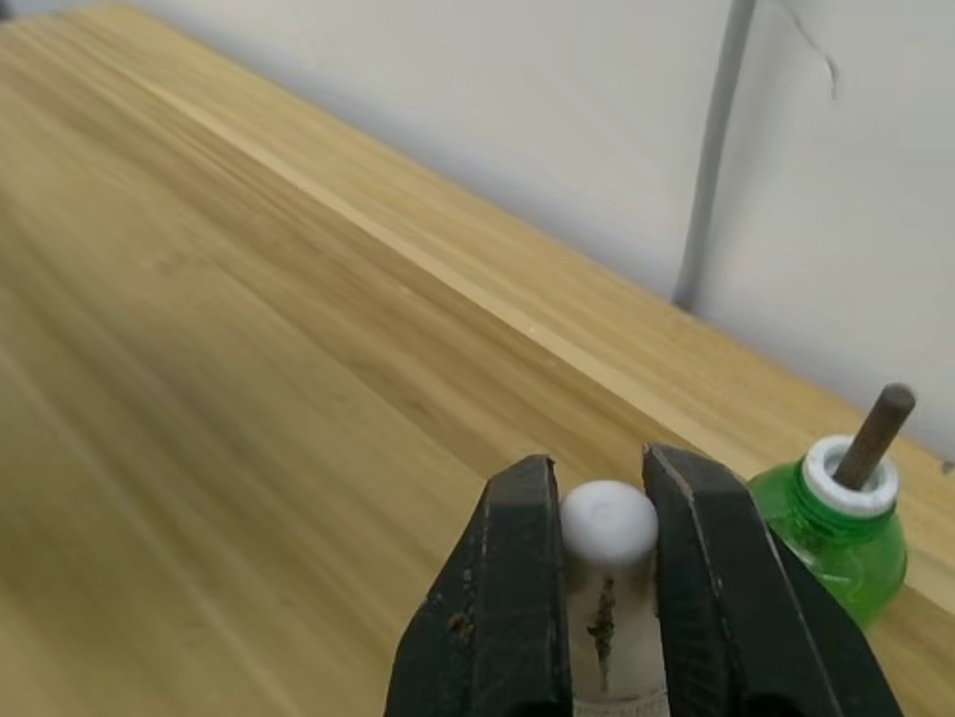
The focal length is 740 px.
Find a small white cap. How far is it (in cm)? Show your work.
Position in the image: (608, 532)
Edge pixels: (609, 481), (609, 571)
Size in pixels = 571 - 481 = 90 px
Real size ~ 1.1 cm
Depth = focal length * real size / size in pixels = 740 * 1.1 / 90 = 9.0 cm
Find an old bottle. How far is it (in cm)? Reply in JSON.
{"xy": [835, 522], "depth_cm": 16.2}
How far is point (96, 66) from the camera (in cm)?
41.2
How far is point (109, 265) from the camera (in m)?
0.278
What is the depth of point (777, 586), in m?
0.068
